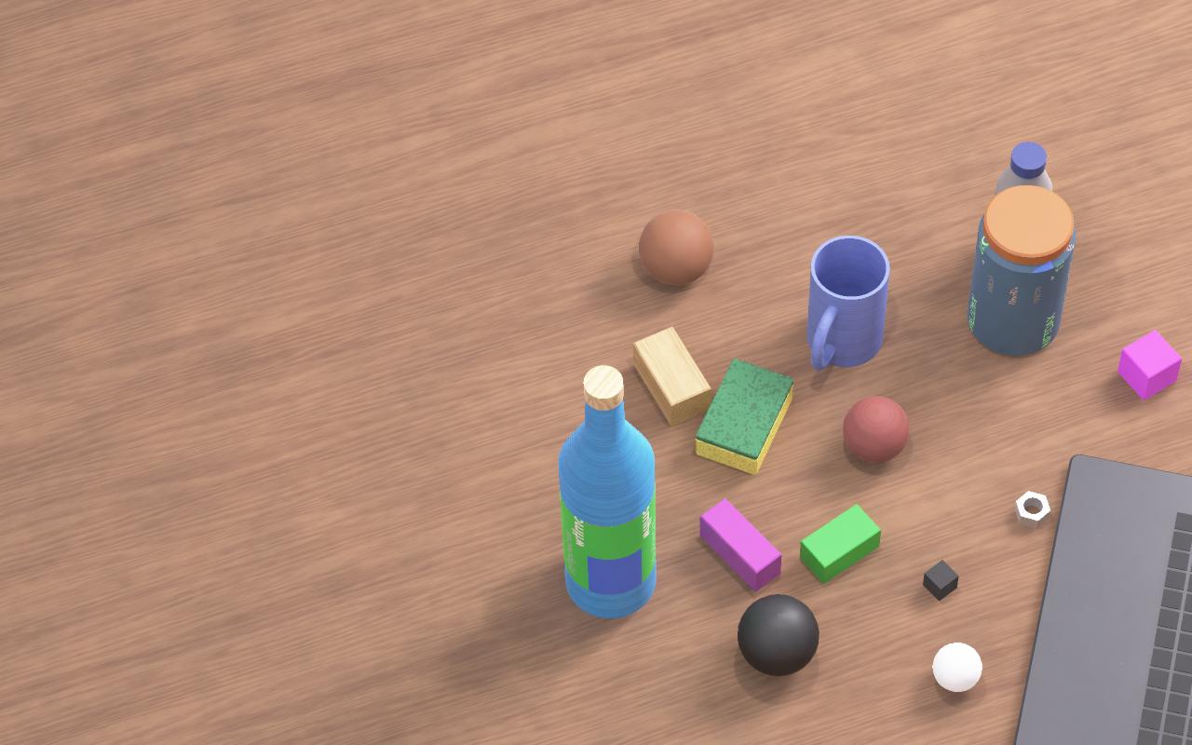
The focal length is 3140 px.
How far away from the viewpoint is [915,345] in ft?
9.03

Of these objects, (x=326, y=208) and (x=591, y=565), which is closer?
(x=591, y=565)

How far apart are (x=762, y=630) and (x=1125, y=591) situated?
313 mm

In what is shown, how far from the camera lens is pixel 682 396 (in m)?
2.69

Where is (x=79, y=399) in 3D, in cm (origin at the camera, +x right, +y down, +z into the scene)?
(-45.1, 2.4, 273.9)

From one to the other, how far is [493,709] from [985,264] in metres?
0.56

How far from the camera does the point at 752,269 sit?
9.184ft

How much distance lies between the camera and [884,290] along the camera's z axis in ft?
8.76

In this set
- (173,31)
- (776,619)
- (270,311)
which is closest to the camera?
(776,619)

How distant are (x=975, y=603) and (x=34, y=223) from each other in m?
0.92

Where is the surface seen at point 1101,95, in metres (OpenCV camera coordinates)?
(0.467, -0.256, 2.898)

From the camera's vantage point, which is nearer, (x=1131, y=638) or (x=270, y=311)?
(x=1131, y=638)

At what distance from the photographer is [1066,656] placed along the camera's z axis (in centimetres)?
256.5

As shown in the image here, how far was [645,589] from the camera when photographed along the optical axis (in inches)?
102.21

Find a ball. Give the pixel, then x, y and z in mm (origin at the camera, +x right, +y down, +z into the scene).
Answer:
[676,248], at (70, -109, 2740)

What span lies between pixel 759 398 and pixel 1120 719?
1.356ft

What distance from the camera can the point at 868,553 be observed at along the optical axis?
263.5 cm

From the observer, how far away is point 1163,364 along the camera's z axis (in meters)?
2.69
